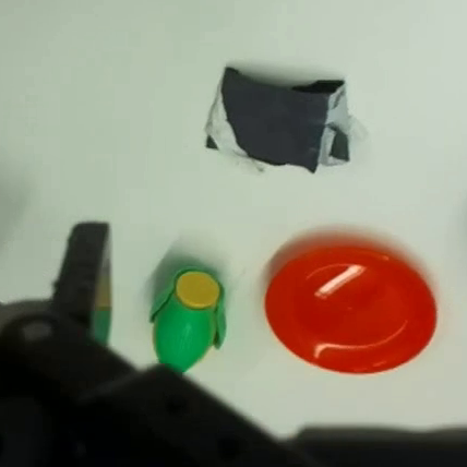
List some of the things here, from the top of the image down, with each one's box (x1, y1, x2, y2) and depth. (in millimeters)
1. red bowl: [265, 239, 436, 373], 462 mm
2. green toy bottle: [151, 268, 226, 372], 461 mm

